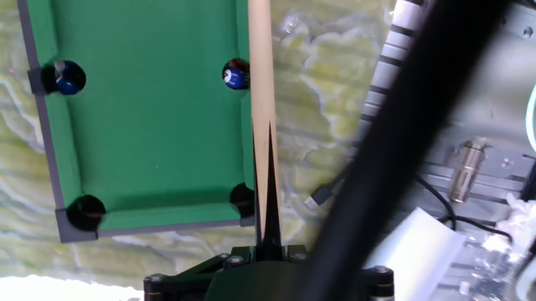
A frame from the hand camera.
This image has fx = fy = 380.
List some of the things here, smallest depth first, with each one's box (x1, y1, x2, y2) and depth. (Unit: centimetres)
- blue billiard ball: [54, 60, 86, 95]; 41.4 cm
- green mini pool table: [18, 0, 254, 242]; 42.3 cm
- blue billiard ball: [223, 67, 246, 89]; 42.3 cm
- white paper sheet: [366, 208, 466, 301]; 49.8 cm
- metal cylindrical connector: [448, 141, 486, 202]; 51.5 cm
- clear plastic bag: [432, 194, 536, 301]; 62.6 cm

